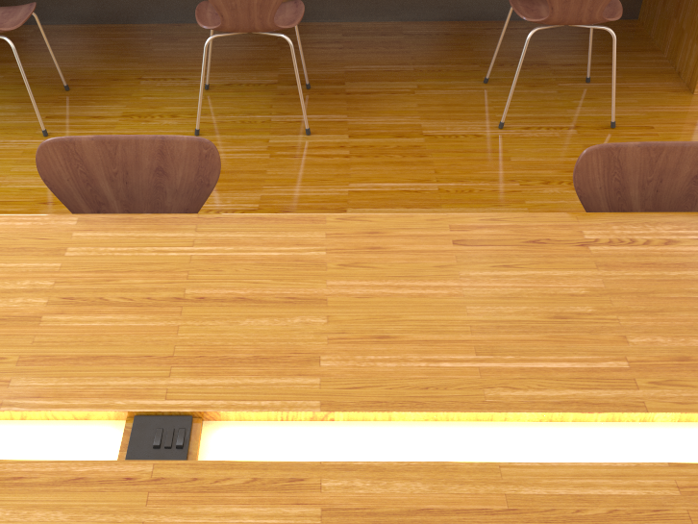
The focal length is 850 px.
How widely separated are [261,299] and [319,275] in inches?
4.9

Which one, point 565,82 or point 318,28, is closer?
point 565,82

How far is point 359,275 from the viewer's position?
1558mm

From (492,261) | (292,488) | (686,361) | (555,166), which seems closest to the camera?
(292,488)

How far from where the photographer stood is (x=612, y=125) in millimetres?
3187

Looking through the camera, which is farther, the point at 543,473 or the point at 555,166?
the point at 555,166

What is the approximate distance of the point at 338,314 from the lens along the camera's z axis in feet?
4.83

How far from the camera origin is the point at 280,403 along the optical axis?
51.6 inches

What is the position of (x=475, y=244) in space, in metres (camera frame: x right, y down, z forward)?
(0.24, -0.03, 1.64)

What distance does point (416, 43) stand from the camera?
3.75 m

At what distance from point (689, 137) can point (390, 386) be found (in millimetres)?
2246

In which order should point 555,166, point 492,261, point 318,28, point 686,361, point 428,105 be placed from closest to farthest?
1. point 686,361
2. point 492,261
3. point 555,166
4. point 428,105
5. point 318,28

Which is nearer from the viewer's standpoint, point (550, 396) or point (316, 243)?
point (550, 396)

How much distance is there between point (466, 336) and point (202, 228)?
0.56m

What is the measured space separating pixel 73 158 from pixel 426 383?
2.98ft

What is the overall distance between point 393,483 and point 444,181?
71.4 inches

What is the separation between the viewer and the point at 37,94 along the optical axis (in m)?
3.33

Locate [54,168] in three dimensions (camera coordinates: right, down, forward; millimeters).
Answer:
(-624, -198, 1770)

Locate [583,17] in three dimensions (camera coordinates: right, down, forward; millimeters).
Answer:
(797, -834, 2965)

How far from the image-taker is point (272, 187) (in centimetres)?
285

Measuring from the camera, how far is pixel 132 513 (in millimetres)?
1148

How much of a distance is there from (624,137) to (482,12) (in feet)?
3.63

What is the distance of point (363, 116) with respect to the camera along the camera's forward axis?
3236 millimetres
